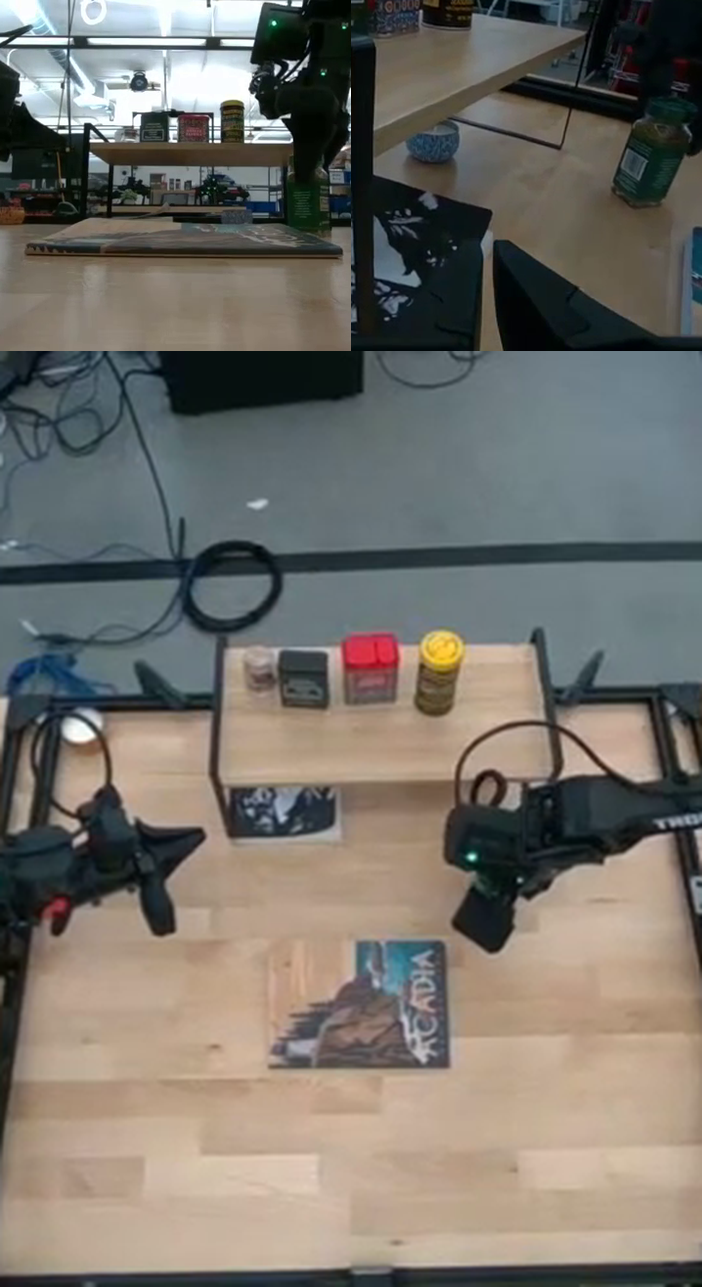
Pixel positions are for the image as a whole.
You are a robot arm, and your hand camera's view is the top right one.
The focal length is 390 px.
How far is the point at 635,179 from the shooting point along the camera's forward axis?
1.409 feet

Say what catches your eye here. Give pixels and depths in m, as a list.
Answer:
- small bowl (430, 142): 0.428 m

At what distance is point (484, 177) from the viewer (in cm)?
42.9

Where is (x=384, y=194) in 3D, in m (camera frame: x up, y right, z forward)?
(-0.015, -0.114, 0.298)

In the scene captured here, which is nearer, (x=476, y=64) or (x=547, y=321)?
(x=547, y=321)

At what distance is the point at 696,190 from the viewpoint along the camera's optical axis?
499 millimetres

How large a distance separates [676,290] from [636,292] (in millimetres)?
36

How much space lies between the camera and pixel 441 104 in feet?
0.590

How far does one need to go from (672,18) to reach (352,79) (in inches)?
12.44

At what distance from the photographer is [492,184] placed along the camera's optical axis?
0.418 meters

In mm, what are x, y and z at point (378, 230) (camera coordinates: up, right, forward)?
(-40, -109, 271)

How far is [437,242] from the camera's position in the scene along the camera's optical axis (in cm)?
26.9

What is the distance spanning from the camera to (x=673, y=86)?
0.433 meters

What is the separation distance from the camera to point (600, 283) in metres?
0.312

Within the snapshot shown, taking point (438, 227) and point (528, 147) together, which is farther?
point (528, 147)

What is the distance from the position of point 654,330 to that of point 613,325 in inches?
9.52

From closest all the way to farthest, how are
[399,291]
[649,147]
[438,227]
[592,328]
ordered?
[592,328] → [399,291] → [438,227] → [649,147]

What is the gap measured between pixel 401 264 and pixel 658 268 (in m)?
0.214
